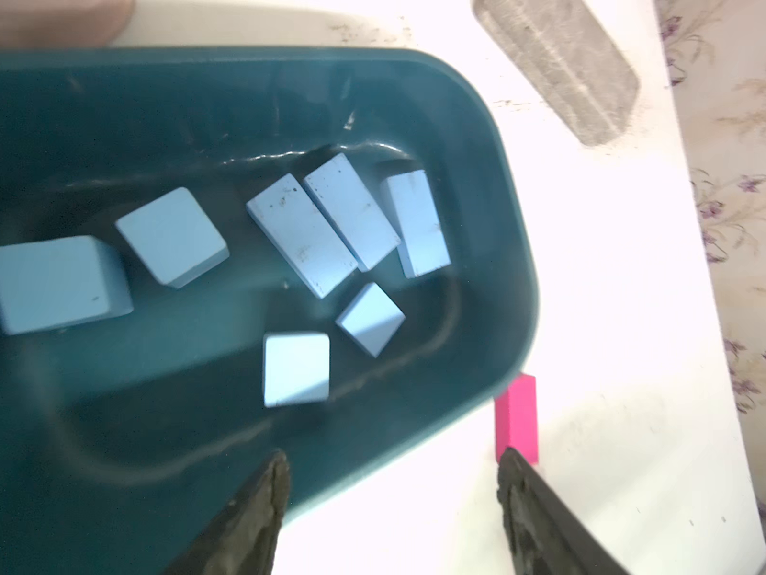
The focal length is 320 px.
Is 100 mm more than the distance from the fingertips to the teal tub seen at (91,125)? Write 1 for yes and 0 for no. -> 0
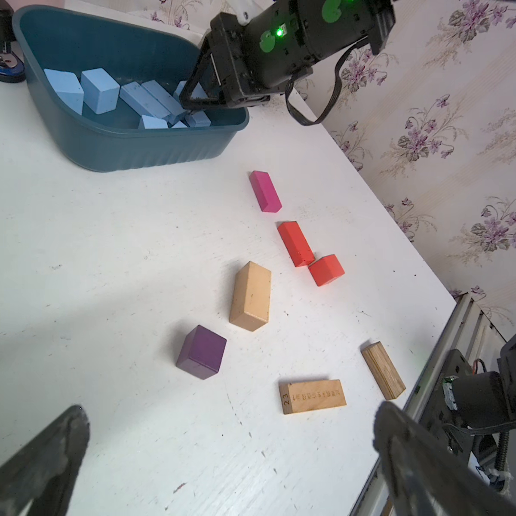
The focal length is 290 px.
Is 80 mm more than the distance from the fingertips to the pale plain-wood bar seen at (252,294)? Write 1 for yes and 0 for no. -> 0
